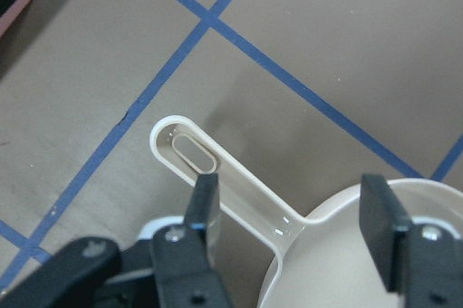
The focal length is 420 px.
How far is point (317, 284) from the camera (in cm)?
33.5
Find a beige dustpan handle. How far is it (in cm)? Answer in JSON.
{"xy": [179, 145], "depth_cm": 33.0}
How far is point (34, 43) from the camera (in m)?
0.34
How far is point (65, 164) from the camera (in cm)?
32.8
